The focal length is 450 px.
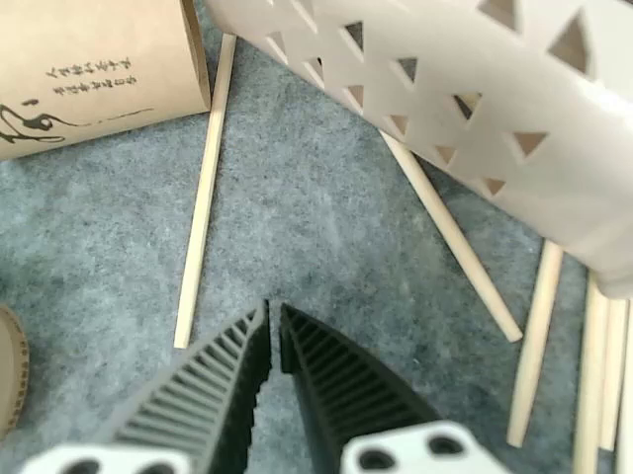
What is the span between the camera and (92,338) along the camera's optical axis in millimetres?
161

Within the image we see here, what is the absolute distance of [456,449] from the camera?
0.074 metres

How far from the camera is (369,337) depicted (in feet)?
0.499

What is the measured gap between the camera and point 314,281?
15.9 cm

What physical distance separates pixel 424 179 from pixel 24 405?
163mm

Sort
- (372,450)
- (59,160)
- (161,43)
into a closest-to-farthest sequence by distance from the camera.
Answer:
(372,450), (161,43), (59,160)

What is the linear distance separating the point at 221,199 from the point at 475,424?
117 mm

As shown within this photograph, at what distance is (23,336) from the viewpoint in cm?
15.8

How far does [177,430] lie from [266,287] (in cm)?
8.1

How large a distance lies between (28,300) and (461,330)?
0.515 feet

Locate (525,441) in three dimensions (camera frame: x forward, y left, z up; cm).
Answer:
(13.9, -6.5, -6.4)

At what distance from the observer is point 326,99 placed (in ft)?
0.582

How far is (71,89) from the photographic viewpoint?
0.435 ft

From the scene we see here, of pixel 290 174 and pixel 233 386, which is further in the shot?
pixel 290 174

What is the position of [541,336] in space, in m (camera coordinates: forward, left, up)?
(0.145, -0.073, -0.032)

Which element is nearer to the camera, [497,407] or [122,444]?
[122,444]

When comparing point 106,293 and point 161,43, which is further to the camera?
point 106,293

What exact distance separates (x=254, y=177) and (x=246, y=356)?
0.085 metres

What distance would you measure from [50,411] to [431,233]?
5.80 inches

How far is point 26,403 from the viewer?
0.517ft

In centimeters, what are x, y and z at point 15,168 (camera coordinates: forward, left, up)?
(18.2, 12.2, 2.8)

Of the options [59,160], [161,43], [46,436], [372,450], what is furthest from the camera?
[59,160]

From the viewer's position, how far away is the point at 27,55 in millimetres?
126
